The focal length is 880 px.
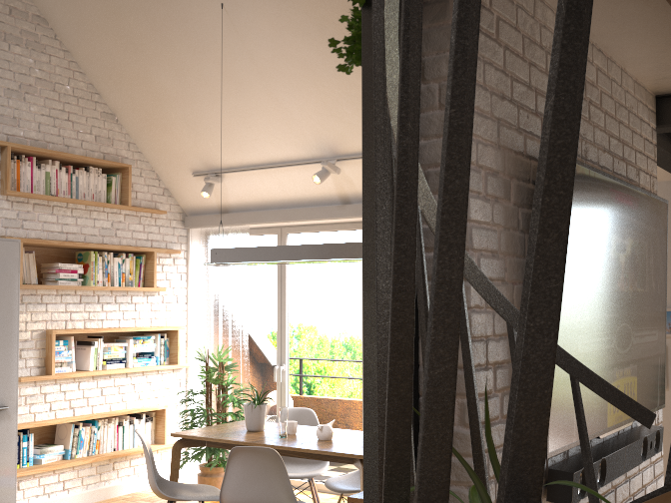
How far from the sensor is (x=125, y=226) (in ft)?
24.0

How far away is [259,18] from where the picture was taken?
5.98 meters

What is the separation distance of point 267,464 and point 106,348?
2.91m

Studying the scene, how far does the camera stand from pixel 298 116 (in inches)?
258

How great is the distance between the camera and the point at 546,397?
3.00 ft

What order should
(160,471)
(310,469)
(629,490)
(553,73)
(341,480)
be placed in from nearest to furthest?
(553,73) → (629,490) → (341,480) → (310,469) → (160,471)

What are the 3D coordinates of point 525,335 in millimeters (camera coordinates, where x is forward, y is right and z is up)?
(901, 190, -85)

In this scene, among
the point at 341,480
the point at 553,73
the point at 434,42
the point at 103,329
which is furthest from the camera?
the point at 103,329

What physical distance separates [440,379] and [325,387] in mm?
6447

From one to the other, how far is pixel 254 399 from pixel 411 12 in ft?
15.3

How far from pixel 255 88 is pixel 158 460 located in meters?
3.34

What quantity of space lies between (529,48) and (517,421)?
1895 mm

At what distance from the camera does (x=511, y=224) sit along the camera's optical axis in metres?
2.44

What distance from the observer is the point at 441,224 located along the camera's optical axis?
1.07 metres

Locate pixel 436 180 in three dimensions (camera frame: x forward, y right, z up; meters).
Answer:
(2.24, 0.25, 0.18)

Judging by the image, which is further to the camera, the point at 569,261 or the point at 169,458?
the point at 169,458

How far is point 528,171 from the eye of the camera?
8.41ft

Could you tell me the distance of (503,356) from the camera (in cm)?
235

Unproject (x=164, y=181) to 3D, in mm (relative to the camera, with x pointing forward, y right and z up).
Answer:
(7727, -1511, 622)

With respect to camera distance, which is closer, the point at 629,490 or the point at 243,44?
the point at 629,490

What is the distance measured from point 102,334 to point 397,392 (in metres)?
6.51

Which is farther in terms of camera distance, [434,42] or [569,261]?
[569,261]

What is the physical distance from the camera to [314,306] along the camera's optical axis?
7553 millimetres
